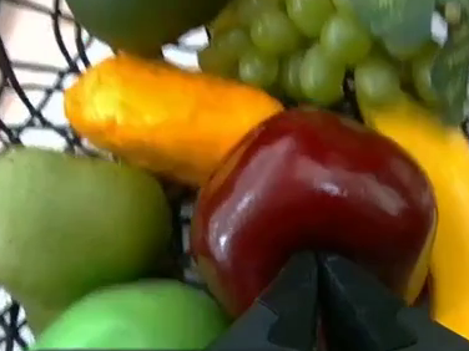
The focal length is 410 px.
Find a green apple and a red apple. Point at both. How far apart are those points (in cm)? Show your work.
Green apple: pixel (149, 315), depth ≈ 12.1 cm
Red apple: pixel (316, 187), depth ≈ 10.4 cm
Offset in the image plane ≈ 6.2 cm
Depth offset = 12.1 - 10.4 = 1.7 cm
Straight-line distance = √(offset in the image plane² + depth offset²) = √(6.2² + 1.7²) = 6.4 cm
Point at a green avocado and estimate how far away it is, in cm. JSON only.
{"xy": [66, 224], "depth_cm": 13.3}
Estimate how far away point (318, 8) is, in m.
0.14
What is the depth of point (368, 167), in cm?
10.9
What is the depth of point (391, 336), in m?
0.06
